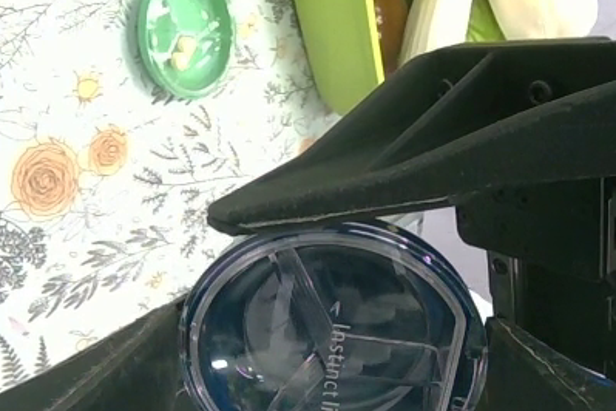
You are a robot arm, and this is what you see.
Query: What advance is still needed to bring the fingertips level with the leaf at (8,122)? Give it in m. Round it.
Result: Approximately 0.15 m.
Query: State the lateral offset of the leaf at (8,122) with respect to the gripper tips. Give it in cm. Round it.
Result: 16 cm left or so.
